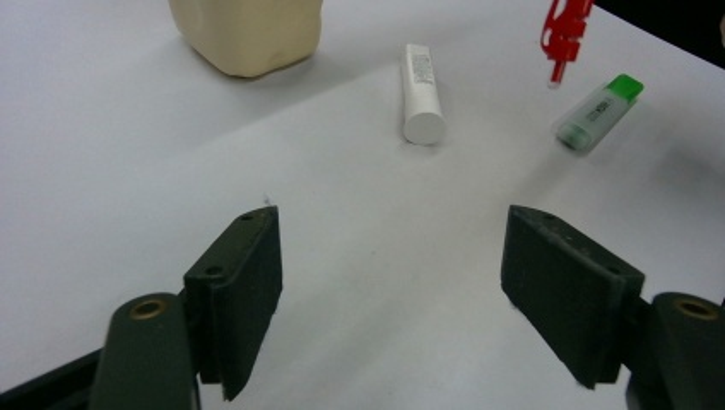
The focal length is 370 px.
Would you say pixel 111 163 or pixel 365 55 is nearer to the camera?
pixel 111 163

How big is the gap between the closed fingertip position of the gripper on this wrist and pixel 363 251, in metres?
0.081

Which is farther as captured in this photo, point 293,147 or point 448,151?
point 448,151

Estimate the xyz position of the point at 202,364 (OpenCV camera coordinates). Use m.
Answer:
(-0.031, 0.031, 0.071)

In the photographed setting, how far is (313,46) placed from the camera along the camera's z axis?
272 millimetres

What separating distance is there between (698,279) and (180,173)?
306 mm

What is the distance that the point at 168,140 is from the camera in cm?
21.4

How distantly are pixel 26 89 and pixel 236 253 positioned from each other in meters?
0.237

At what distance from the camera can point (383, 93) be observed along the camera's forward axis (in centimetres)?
27.5

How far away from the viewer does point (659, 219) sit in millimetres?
245

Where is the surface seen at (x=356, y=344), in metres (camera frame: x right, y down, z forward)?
(-0.003, 0.061, 0.164)

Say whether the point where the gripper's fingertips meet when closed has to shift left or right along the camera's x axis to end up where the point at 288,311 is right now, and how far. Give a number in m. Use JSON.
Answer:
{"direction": "left", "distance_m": 0.043}

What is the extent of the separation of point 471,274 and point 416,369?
2.34 inches

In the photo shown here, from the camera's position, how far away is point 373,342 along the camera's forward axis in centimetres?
16.6

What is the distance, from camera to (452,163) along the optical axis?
243 mm

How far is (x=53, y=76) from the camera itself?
0.229 meters

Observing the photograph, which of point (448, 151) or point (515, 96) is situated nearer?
point (448, 151)

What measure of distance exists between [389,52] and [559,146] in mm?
154

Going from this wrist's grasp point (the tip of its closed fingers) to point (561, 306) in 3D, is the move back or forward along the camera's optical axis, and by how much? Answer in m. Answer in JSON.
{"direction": "back", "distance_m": 0.034}

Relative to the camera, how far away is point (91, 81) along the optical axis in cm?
23.2

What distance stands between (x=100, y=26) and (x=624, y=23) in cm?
53.0

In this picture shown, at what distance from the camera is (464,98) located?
0.288 m

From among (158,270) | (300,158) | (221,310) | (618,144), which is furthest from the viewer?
(618,144)

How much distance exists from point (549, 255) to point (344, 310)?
0.358 ft

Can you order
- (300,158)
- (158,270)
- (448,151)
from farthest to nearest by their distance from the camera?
(448,151)
(300,158)
(158,270)

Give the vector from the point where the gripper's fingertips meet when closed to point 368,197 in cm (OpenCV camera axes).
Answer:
(-0.6, -1.2, 10.1)

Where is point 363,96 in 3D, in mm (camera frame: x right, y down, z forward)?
(1, -79, 268)
